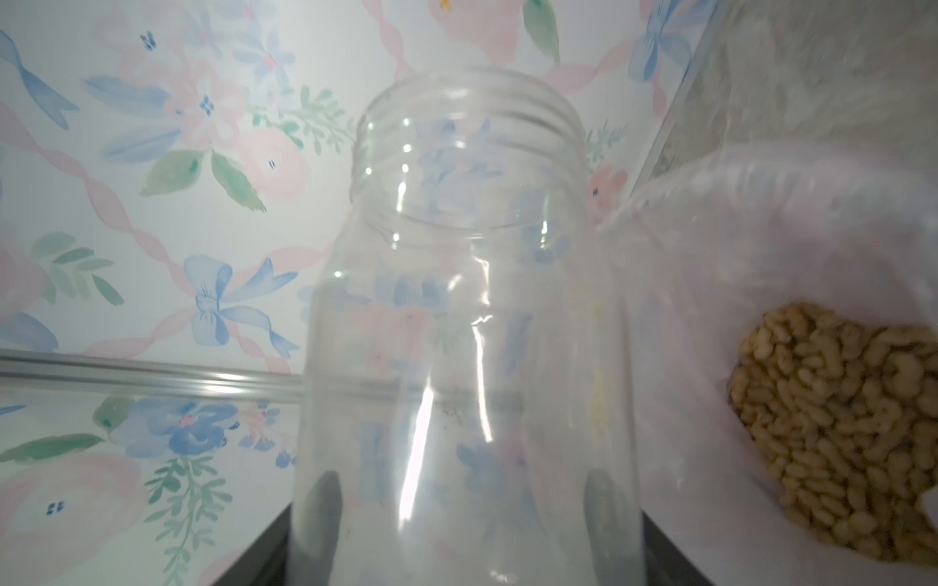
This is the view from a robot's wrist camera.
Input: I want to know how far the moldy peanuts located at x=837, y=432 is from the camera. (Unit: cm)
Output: Somewhere near 31.3 cm.
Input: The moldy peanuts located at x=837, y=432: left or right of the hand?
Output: right
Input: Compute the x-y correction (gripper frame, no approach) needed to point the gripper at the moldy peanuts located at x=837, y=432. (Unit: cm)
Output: It's 35.8 cm to the right and 16.0 cm down.
